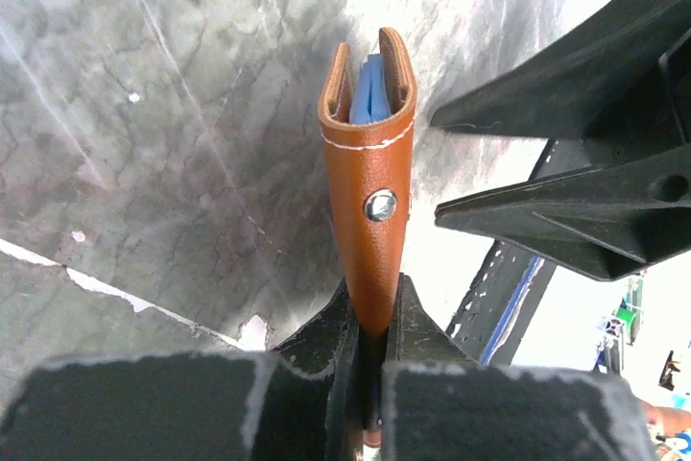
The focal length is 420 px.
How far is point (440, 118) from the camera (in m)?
0.181
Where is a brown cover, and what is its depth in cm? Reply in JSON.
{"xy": [367, 149], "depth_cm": 6.9}
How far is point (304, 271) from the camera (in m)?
0.158
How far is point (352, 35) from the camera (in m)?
0.145
